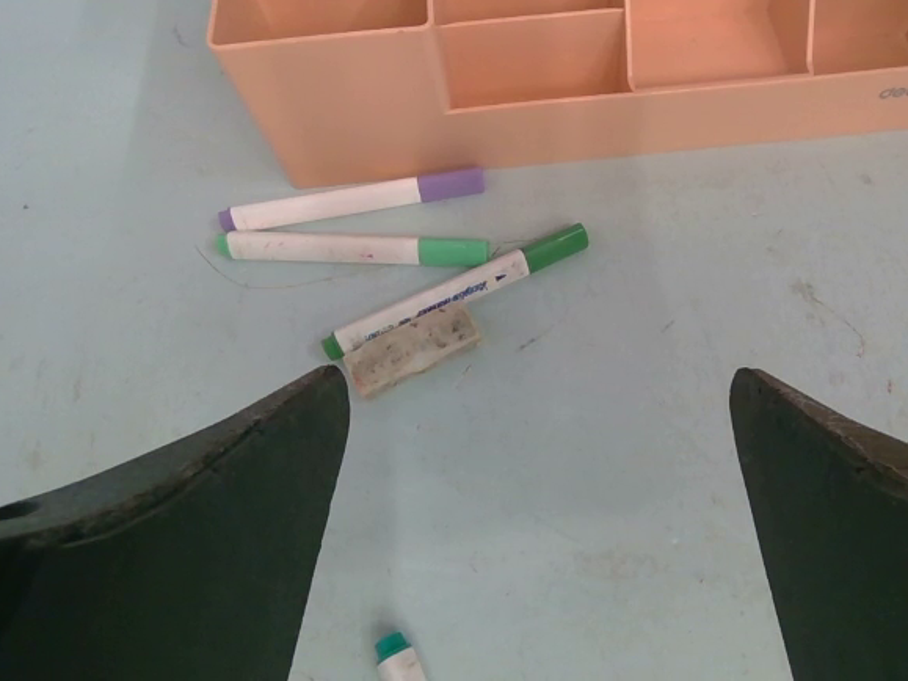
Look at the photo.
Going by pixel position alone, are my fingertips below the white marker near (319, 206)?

Yes.

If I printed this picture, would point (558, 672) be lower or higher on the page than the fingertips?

Lower.

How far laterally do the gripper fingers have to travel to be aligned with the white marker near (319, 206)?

Left: 10.0 cm.

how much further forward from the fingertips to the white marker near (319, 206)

15.1 cm.

